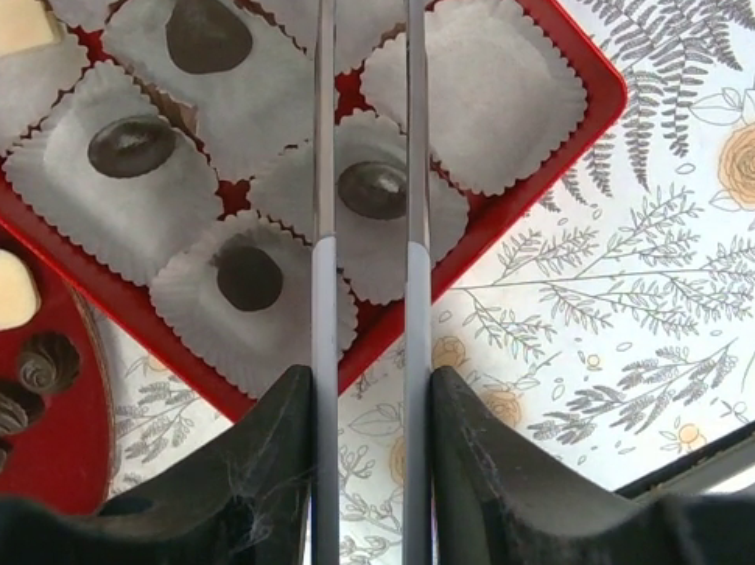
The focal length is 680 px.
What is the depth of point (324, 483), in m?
0.126
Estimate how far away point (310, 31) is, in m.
0.280
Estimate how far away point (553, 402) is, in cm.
34.1
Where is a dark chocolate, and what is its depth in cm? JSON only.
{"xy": [210, 41], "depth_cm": 27.5}
